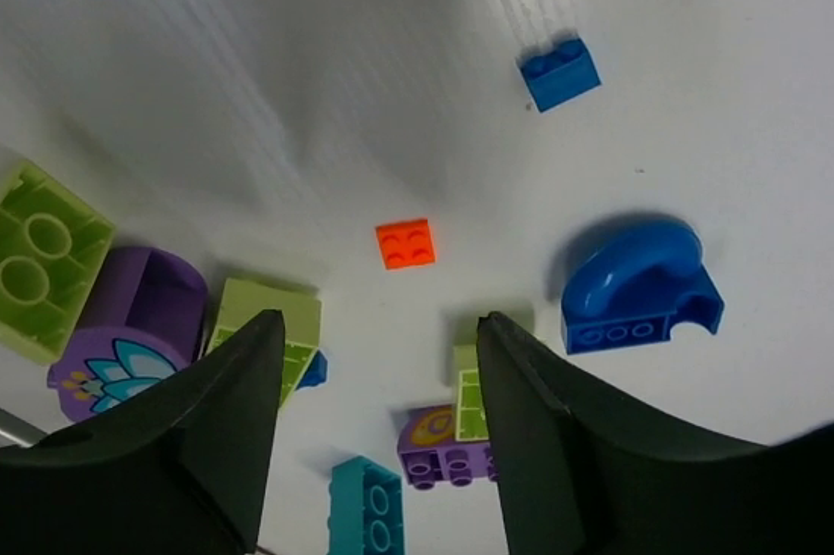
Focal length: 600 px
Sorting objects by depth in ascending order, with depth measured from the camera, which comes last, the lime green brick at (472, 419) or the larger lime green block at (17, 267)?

The lime green brick.

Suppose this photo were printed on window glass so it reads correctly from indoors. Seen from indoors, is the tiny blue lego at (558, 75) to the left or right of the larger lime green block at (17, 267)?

Right.

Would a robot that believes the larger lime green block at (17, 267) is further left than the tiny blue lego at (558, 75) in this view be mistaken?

No.

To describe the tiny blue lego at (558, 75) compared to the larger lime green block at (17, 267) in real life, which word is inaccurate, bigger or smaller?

Bigger.

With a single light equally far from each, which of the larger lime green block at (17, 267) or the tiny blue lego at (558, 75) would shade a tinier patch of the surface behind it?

The tiny blue lego.

